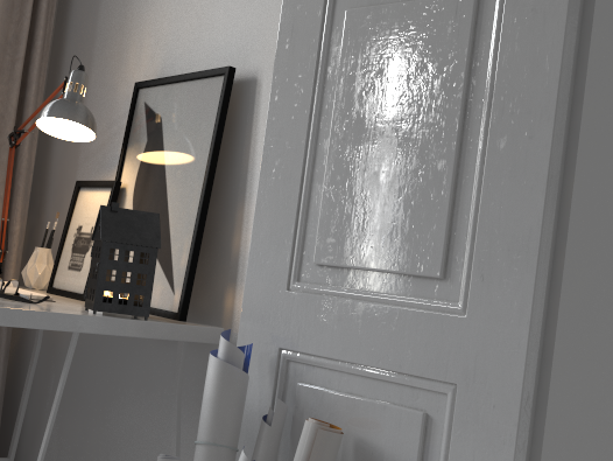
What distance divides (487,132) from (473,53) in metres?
0.15

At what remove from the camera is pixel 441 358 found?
5.67ft

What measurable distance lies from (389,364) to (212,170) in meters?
0.82

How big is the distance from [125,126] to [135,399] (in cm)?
80

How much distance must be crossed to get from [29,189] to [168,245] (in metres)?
0.99

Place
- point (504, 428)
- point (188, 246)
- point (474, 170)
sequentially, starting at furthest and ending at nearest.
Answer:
point (188, 246) > point (474, 170) > point (504, 428)

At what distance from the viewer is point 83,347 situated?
301 centimetres

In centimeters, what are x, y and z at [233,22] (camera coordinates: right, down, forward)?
(-18, -52, 257)

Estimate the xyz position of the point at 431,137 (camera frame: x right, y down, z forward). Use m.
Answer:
(0.22, -0.16, 1.80)

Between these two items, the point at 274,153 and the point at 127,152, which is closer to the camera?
the point at 274,153

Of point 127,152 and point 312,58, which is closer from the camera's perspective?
point 312,58

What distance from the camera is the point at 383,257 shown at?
1.84 meters

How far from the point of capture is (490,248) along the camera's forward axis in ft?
5.54

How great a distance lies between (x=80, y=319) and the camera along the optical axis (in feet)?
7.01

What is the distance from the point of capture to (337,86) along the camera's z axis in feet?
6.48

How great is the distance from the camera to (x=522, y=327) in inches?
64.2

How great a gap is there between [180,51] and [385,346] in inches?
50.0

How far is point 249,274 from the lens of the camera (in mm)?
2079

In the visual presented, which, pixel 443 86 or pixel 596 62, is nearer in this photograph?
pixel 596 62

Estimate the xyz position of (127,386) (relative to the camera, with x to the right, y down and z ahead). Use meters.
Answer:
(-0.48, 0.42, 2.76)

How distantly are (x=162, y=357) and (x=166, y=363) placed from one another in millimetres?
25

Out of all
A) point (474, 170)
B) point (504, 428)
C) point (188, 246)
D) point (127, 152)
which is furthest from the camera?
point (127, 152)

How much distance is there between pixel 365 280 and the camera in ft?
6.15
